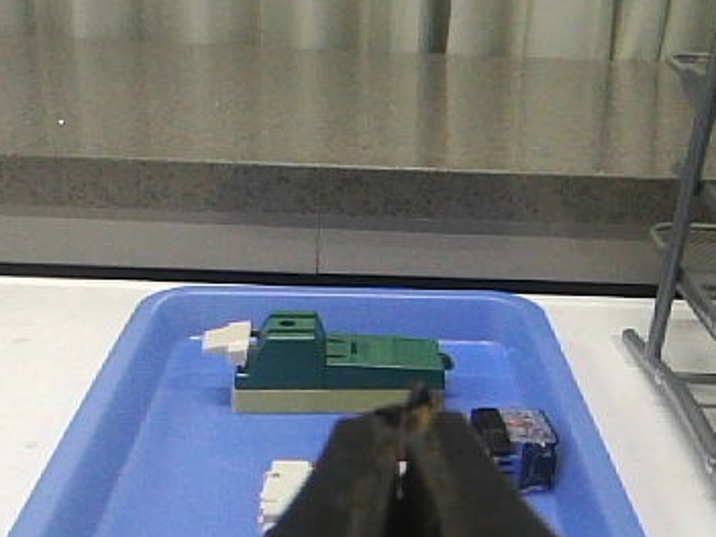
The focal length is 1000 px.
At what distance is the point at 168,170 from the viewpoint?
741 millimetres

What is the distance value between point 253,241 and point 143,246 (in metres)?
0.084

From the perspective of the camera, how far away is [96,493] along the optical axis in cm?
47.8

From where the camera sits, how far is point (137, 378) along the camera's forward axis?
0.580 m

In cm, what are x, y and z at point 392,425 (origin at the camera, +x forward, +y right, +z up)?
(11.8, 0.4, -1.8)

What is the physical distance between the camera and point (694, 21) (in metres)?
1.258

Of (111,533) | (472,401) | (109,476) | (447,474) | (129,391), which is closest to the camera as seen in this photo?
(447,474)

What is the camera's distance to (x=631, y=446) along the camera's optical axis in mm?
552

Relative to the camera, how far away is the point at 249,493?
498 millimetres

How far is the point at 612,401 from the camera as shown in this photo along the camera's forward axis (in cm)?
60.1

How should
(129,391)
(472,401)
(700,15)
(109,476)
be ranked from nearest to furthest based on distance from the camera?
(109,476) < (129,391) < (472,401) < (700,15)

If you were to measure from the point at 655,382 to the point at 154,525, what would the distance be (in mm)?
310

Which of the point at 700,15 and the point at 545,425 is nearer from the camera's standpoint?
the point at 545,425

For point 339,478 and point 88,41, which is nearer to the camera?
point 339,478

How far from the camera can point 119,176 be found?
2.443 feet

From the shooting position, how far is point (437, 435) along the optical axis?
11.1 cm

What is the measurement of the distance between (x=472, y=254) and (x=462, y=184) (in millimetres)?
57

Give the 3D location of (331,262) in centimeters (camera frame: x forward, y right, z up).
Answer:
(76.6, -2.0, 0.5)

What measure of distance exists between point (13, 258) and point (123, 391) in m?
0.275

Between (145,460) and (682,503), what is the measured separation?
27.3 centimetres

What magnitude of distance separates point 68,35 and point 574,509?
1.057 metres

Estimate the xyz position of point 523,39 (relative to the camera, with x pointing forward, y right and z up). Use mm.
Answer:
(1289, 215, 297)

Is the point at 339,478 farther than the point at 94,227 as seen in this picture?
No
